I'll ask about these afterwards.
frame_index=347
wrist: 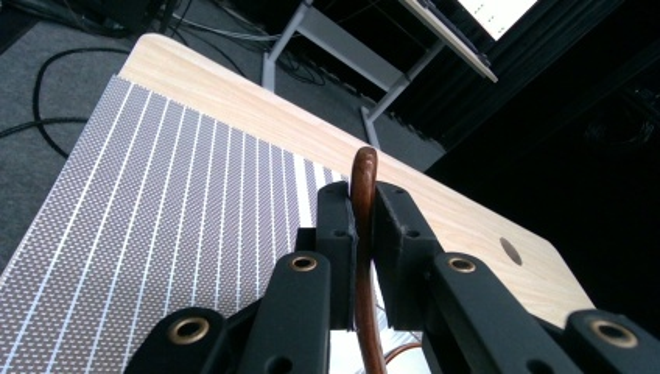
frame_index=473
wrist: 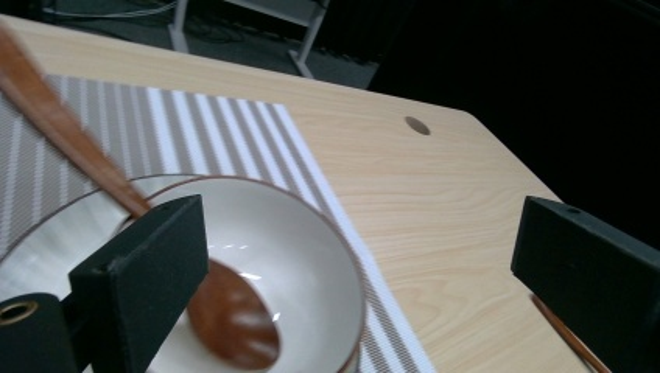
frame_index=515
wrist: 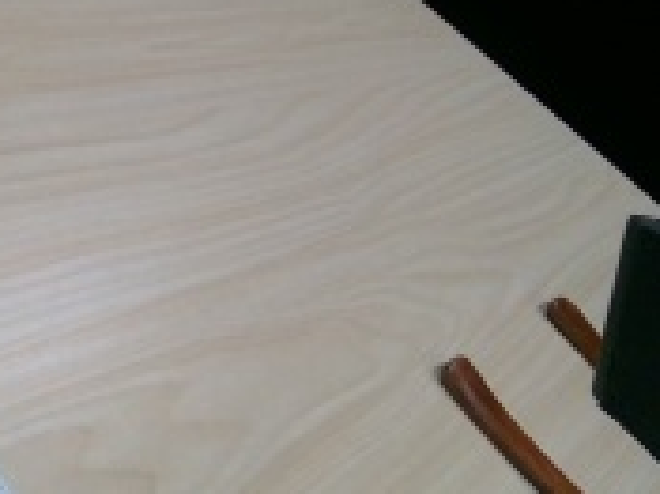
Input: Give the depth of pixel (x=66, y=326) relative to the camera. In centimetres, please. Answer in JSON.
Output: {"estimate_cm": 26}
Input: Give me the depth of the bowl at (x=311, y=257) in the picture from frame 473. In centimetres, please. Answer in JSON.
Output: {"estimate_cm": 19}
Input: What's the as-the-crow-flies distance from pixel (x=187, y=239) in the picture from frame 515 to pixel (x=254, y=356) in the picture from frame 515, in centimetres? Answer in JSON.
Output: {"estimate_cm": 5}
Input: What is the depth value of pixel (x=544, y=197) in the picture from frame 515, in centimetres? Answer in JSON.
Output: {"estimate_cm": 51}
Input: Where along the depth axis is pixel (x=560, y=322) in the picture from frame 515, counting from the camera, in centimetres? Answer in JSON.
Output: {"estimate_cm": 42}
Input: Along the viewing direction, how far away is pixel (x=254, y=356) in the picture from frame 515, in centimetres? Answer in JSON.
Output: {"estimate_cm": 30}
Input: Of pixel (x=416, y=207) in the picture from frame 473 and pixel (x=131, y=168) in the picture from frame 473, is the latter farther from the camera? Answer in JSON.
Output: {"estimate": false}
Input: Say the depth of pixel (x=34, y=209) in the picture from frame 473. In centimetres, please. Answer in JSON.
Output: {"estimate_cm": 20}
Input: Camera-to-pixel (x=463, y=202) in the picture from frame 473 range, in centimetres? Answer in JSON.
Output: {"estimate_cm": 44}
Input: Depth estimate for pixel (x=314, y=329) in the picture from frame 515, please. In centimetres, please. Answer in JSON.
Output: {"estimate_cm": 32}
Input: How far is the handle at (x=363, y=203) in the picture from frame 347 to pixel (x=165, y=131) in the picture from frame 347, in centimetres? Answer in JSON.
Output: {"estimate_cm": 20}
